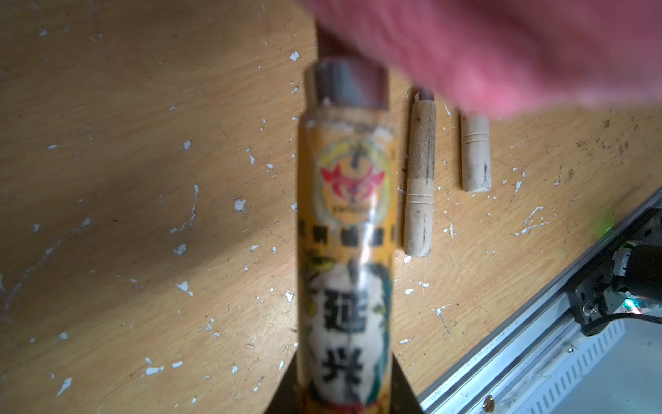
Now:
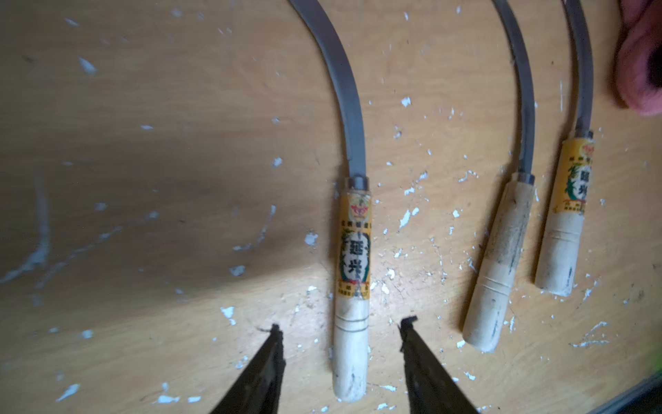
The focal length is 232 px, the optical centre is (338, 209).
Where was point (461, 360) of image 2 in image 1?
[411, 273]
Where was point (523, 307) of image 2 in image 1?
[459, 213]
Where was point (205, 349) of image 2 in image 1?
[173, 321]
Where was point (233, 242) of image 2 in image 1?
[169, 226]
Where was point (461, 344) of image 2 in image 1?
[408, 259]
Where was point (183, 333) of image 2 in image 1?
[149, 313]
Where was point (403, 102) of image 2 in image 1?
[292, 58]
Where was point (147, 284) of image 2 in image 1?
[102, 282]
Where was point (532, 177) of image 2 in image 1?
[431, 93]
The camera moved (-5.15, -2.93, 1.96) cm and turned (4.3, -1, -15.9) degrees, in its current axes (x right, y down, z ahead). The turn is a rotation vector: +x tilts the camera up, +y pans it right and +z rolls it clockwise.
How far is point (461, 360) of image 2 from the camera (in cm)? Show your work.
In image 1: (411, 273)
Lens distortion: small, but non-square pixels can throw off triangulation
Depth by eye ≈ 19.8 cm
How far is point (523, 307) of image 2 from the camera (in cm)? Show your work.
In image 1: (459, 213)
Lens distortion: small
With the camera's turn undone = (459, 213) rotated by (-4.3, 1, 15.9) degrees = (457, 265)
Shift in x = 457 - 523 = -66 px
Pixels from centre = 457 - 338 = 119 px
Depth = (focal length * move right - pixels from centre * move ahead) / shift = (232 * (-5.15) - 119 * 1.96) / (-66) = (-1194.8 - 233.24) / (-66) = -1428.04 / (-66) = 21.6 cm
